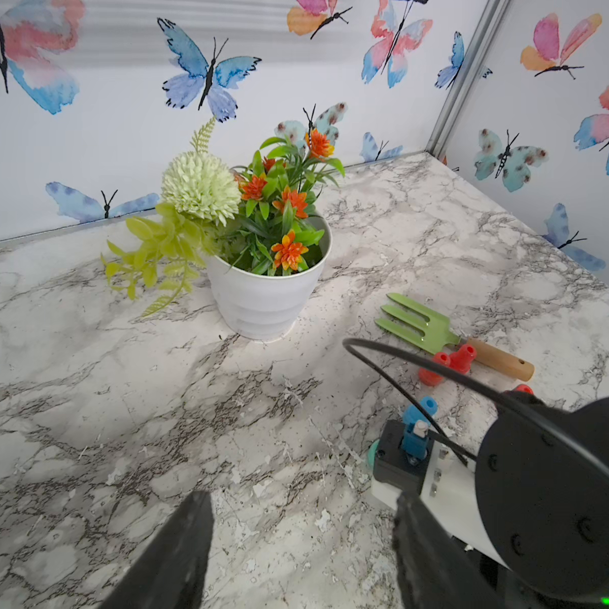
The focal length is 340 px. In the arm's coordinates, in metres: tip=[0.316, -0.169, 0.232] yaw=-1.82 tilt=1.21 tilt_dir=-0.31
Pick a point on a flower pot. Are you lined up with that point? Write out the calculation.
Flower pot: pixel (261, 303)
Spot straight below the gripper: (248, 589)
Gap right in the image ~ -0.011 m (measured in the arm's xy plane; from this camera angle, the point appears right of the landing spot)
Gap up in the image ~ 0.195 m
Image right, in the arm's axes = (cos(yaw), sin(yaw)) = (cos(-1.82), sin(-1.82)) = (-0.247, -0.969)
Image up, in the arm's axes = (-sin(yaw), cos(yaw)) = (0.969, -0.247)
Move = gap right * image right + gap up * image up = -0.011 * (-0.247, -0.969) + 0.195 * (0.969, -0.247) = (0.192, -0.038) m
Target = tip + move = (0.316, -0.169) + (0.192, -0.038) = (0.508, -0.207) m
Distance to move = sqrt(0.192**2 + (-0.038)**2) = 0.196 m
Lined up (within 0.02 m)? 0.196 >= 0.02, so no
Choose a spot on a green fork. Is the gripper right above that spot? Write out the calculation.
Green fork: pixel (424, 331)
Spot straight below the gripper: (248, 589)
Gap right in the image ~ 0.200 m
Gap up in the image ~ 0.250 m
Image right, in the arm's axes = (cos(yaw), sin(yaw)) = (cos(-1.82), sin(-1.82)) = (-0.247, -0.969)
Image up, in the arm's axes = (-sin(yaw), cos(yaw)) = (0.969, -0.247)
Move = gap right * image right + gap up * image up = 0.200 * (-0.247, -0.969) + 0.250 * (0.969, -0.247) = (0.193, -0.256) m
Target = tip + move = (0.316, -0.169) + (0.193, -0.256) = (0.509, -0.425) m
Distance to move = sqrt(0.193**2 + (-0.256)**2) = 0.321 m
Lined up (within 0.02 m)? 0.321 >= 0.02, so no
